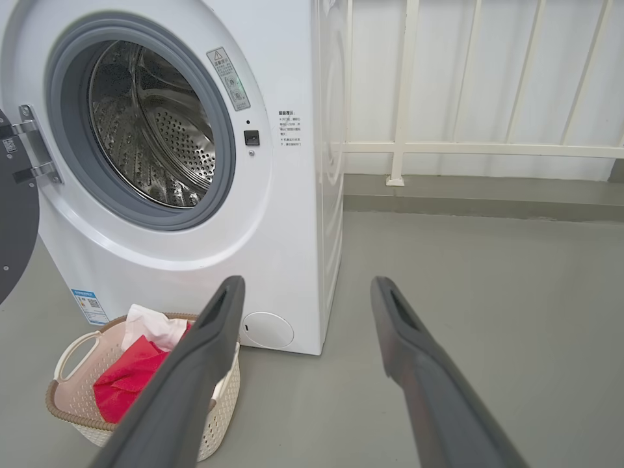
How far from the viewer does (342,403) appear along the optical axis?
0.605 meters

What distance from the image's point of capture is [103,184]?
0.611 metres

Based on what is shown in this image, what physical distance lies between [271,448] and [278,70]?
1.976 ft

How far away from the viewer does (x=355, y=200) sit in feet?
4.452

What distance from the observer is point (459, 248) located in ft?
3.586

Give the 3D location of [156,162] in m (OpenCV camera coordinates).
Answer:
(-0.447, -0.205, 0.907)

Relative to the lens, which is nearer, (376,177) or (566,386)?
(566,386)

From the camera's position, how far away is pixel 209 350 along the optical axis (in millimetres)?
77

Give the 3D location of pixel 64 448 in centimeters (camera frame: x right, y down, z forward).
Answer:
(-46.3, 40.0, 52.8)

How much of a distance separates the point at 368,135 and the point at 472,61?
44.0cm

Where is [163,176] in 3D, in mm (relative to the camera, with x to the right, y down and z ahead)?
(-423, -162, 897)

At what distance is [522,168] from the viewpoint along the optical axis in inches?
56.37

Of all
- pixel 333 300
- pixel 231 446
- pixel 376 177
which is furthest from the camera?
pixel 376 177

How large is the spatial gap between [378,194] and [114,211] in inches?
38.86

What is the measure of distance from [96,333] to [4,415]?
0.290 meters

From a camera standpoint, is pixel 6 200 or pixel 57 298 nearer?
pixel 6 200

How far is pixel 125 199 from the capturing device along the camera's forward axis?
0.630 meters

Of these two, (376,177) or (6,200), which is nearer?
(6,200)

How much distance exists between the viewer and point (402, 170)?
1.522 metres

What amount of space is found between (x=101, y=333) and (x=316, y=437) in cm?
46.2

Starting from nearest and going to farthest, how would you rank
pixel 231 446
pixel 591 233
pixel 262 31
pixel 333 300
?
pixel 262 31
pixel 231 446
pixel 333 300
pixel 591 233

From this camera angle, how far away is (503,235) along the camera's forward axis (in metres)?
1.159

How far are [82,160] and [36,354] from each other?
1.750ft
